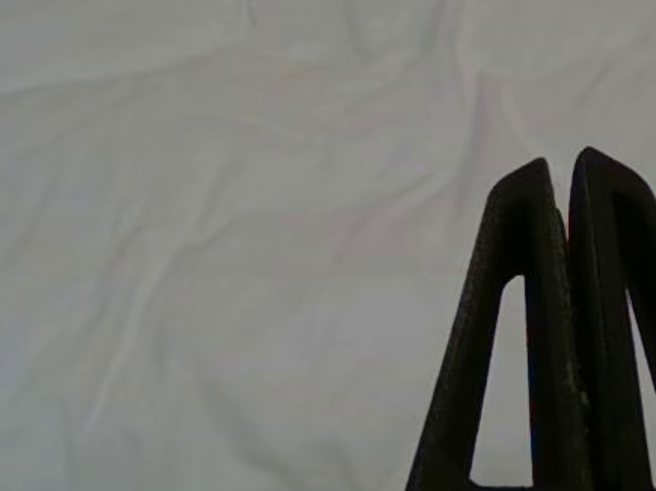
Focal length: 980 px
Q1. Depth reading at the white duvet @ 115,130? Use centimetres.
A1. 57.3 cm.

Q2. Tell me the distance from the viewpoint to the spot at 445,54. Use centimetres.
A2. 59.4 cm.

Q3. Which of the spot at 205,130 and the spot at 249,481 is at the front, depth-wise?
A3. The spot at 249,481.

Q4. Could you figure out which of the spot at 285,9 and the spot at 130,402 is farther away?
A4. The spot at 285,9.

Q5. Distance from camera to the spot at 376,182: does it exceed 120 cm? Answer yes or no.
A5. No.

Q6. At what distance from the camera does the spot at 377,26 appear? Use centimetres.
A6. 62.6 cm.

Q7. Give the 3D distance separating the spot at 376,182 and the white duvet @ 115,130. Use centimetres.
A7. 15.9 cm.

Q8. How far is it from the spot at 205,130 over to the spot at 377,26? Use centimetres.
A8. 13.9 cm.

